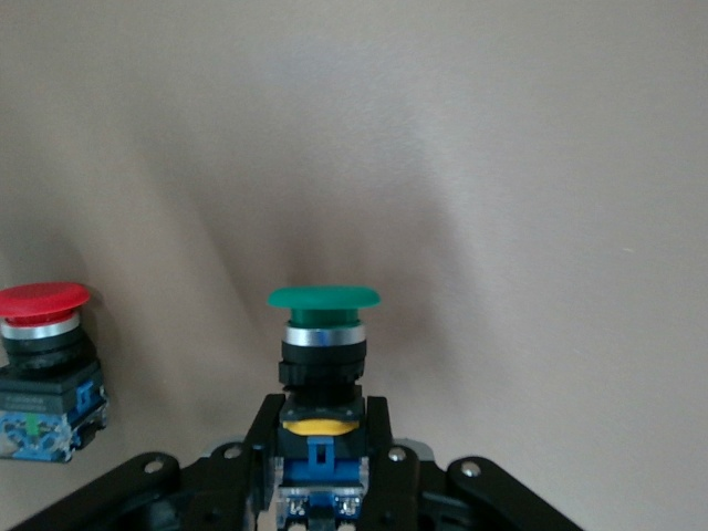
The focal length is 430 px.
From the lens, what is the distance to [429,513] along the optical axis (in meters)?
0.106

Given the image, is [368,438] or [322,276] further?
[322,276]

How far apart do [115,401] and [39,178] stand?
0.376 ft

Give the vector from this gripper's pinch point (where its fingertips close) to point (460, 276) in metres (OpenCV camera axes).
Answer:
(0.060, -0.056, 0.037)

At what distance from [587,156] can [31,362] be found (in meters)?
0.263

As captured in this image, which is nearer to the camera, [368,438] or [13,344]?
[368,438]

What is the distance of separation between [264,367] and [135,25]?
16.7cm

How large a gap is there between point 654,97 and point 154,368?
0.264 metres

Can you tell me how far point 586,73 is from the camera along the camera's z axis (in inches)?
7.25

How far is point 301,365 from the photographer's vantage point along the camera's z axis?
13.7 centimetres

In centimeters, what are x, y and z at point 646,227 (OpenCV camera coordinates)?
(13.3, -1.8, 19.4)

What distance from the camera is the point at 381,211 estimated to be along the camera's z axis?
197mm

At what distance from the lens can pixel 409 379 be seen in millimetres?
210

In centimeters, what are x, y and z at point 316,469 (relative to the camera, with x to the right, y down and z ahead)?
(-1.3, 6.5, 13.6)

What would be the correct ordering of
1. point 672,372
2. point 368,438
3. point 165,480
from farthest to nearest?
point 672,372, point 368,438, point 165,480

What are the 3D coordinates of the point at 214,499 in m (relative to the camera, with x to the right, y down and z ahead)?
(-0.031, 0.051, 0.094)

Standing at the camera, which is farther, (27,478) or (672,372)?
(27,478)

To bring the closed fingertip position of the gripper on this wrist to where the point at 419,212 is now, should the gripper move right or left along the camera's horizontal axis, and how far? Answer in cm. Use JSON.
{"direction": "right", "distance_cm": 4.0}

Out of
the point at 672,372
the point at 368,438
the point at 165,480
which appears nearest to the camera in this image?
the point at 165,480

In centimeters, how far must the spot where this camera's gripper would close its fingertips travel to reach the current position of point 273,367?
5.7

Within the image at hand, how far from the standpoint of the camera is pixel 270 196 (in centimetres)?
19.7

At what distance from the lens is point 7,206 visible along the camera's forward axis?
0.663 ft

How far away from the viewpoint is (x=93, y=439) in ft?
0.724

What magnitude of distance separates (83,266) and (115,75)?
0.296 feet

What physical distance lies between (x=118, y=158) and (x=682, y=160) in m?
0.255

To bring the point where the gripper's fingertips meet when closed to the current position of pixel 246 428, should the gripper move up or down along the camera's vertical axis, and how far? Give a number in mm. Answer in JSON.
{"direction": "down", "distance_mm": 22}

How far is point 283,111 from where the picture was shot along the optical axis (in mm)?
191
